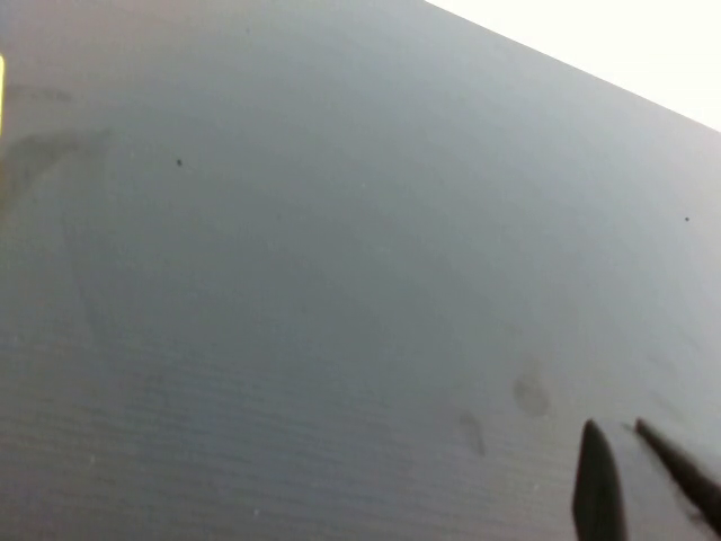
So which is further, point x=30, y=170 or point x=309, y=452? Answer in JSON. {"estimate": "point x=30, y=170"}
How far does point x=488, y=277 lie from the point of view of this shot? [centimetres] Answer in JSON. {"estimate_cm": 29.8}
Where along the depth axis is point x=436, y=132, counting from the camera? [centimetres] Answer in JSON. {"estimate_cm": 38.0}
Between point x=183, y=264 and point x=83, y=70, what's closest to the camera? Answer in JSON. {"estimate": "point x=183, y=264"}
